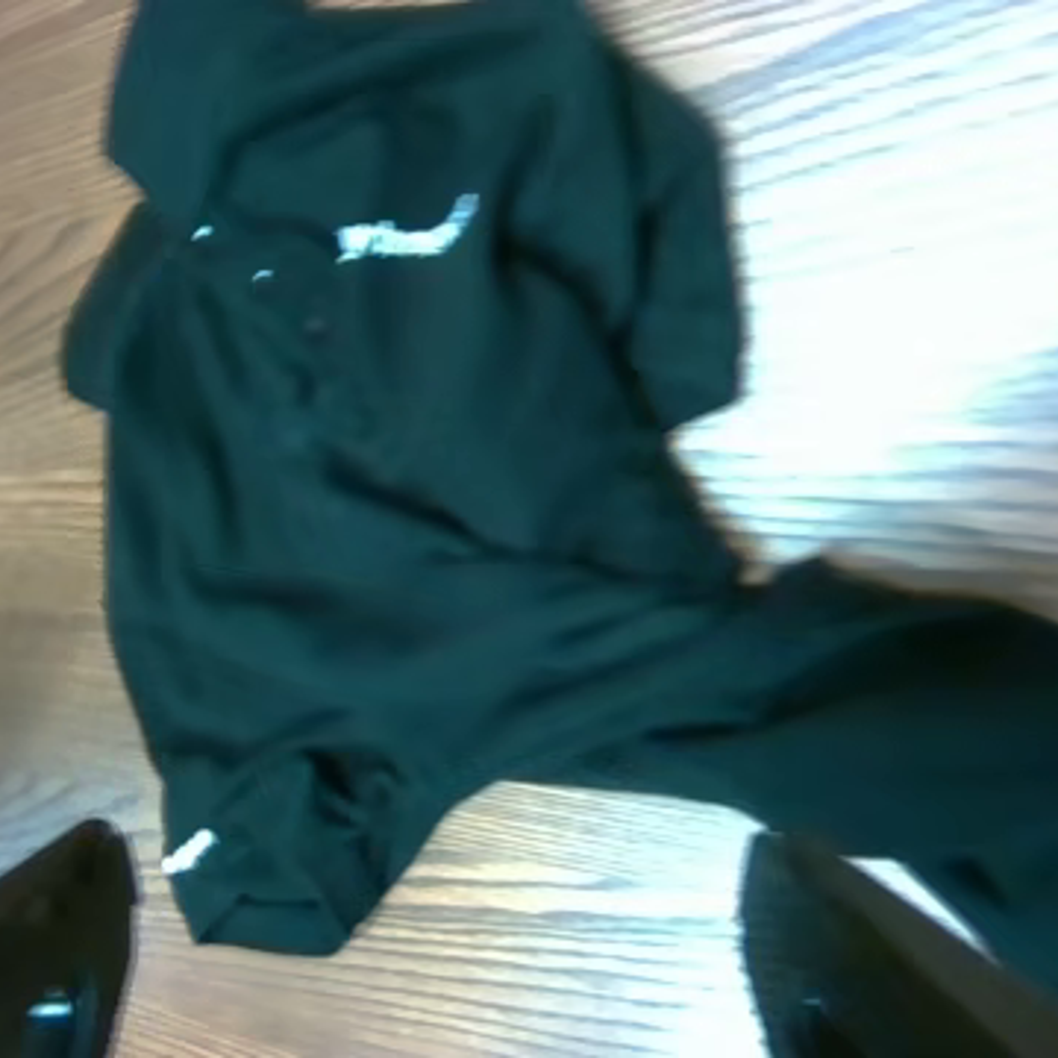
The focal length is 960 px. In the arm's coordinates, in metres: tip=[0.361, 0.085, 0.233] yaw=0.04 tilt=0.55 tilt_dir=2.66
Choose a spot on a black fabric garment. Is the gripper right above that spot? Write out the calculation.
Black fabric garment: pixel (401, 339)
Where the gripper would land: (797, 526)
Offset right in the image ≈ -0.127 m
Offset up in the image ≈ 0.059 m
Image right, in the arm's axes = (cos(yaw), sin(yaw)) = (cos(0.04), sin(0.04)) = (0.999, 0.040)
Image up, in the arm's axes = (-sin(yaw), cos(yaw)) = (-0.040, 0.999)
Move = offset right · image right + offset up · image up = -0.127 · (0.999, 0.040) + 0.059 · (-0.040, 0.999) = (-0.129, 0.054) m
New position = tip + move = (0.361, 0.085) + (-0.129, 0.054) = (0.232, 0.139) m
Length of the move = √((-0.129)² + 0.054²) = 0.140 m
Lined up (within 0.02 m)? 0.140 ≥ 0.02, so no
